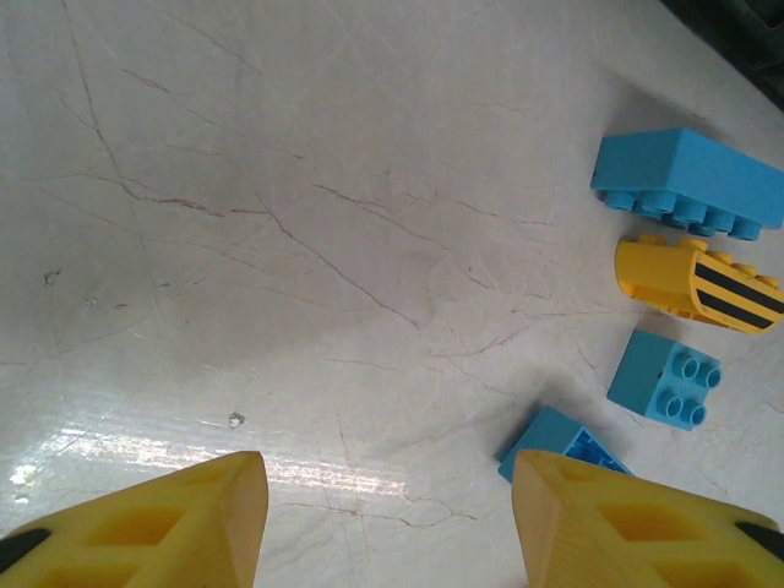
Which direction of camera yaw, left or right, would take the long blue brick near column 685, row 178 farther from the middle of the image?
left
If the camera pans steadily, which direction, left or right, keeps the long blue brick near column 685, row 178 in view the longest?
right
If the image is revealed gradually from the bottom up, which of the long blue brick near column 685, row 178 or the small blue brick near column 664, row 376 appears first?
the small blue brick
